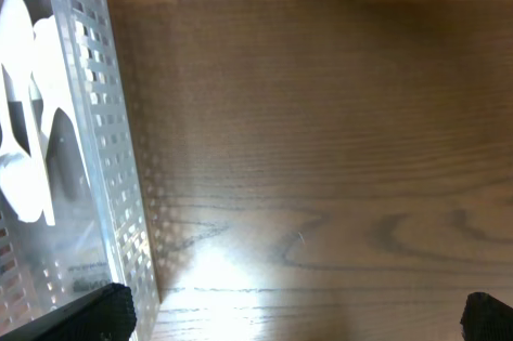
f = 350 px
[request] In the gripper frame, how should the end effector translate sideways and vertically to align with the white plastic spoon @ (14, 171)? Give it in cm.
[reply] 21.4 centimeters left / 2.8 centimeters down
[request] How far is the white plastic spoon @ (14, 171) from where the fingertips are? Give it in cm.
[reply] ~27.6 centimeters
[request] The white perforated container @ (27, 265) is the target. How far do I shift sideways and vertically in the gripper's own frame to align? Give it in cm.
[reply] 22.4 centimeters left / 11.0 centimeters down
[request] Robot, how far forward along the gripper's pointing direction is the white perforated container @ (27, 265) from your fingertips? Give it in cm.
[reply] ~16.4 centimeters
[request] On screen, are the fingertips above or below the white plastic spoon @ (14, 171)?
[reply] below
